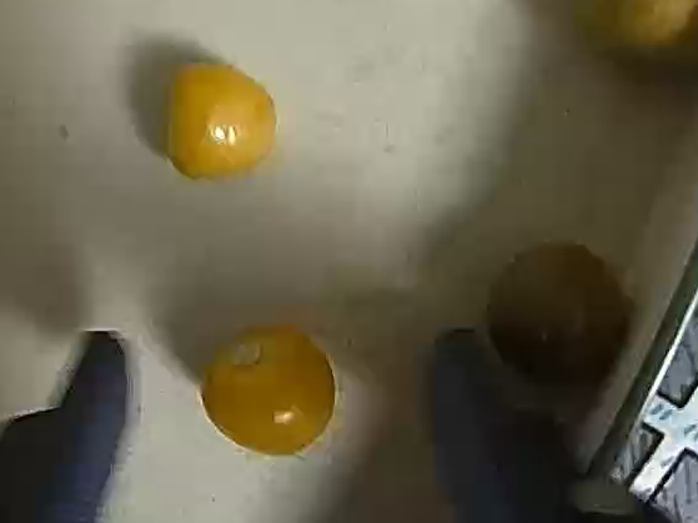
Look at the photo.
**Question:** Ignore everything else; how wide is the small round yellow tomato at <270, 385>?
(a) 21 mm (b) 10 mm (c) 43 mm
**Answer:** a

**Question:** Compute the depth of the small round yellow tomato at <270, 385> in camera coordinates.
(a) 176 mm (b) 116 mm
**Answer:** b

